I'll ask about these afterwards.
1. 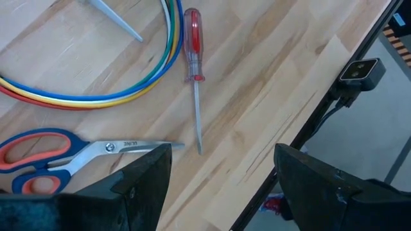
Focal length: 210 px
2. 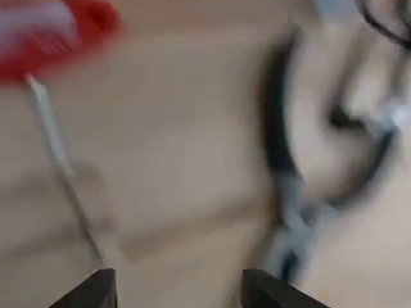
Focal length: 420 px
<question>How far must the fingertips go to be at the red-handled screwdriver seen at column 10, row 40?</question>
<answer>The Euclidean distance from the gripper fingertips to the red-handled screwdriver seen at column 10, row 40 is 10.0 centimetres.</answer>
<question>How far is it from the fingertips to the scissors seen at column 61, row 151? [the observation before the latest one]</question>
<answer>The Euclidean distance from the gripper fingertips to the scissors seen at column 61, row 151 is 21.9 centimetres.</answer>
